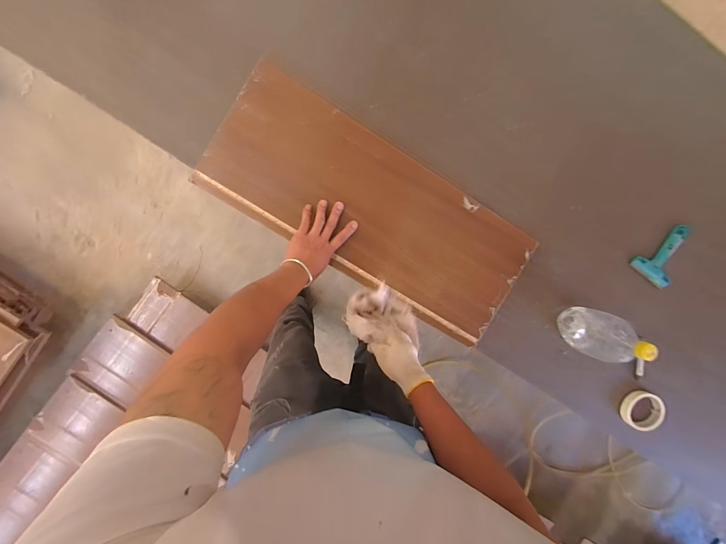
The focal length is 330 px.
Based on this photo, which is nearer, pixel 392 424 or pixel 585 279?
pixel 392 424

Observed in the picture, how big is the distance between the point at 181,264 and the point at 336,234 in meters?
0.90

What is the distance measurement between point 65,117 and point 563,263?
73.14 inches

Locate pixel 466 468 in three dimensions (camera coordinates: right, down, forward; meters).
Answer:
(0.146, 0.276, 0.459)

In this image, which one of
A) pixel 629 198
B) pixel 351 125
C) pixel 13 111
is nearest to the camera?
pixel 351 125

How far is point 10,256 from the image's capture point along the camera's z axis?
116.9 centimetres

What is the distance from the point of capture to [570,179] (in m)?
1.05

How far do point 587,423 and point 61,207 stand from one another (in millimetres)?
2290

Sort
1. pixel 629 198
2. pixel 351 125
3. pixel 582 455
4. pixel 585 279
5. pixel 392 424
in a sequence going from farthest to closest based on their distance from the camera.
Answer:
pixel 582 455
pixel 585 279
pixel 629 198
pixel 351 125
pixel 392 424

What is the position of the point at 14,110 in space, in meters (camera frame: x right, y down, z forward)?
(-1.262, -0.584, 1.183)

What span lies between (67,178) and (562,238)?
5.933ft

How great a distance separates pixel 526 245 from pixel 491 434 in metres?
1.10

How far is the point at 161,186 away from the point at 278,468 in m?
1.26

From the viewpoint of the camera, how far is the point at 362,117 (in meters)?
0.68

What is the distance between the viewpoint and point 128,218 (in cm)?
124.0

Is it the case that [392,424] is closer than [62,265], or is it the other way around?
[392,424]

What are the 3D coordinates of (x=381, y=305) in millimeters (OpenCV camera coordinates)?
(39, 71, 680)

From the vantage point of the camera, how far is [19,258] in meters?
1.18

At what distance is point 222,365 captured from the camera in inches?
13.42

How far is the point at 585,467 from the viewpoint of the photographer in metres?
1.47

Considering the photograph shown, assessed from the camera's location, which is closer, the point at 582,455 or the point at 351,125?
the point at 351,125

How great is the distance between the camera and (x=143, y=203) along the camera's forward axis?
1.24 meters

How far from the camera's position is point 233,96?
64.0 centimetres
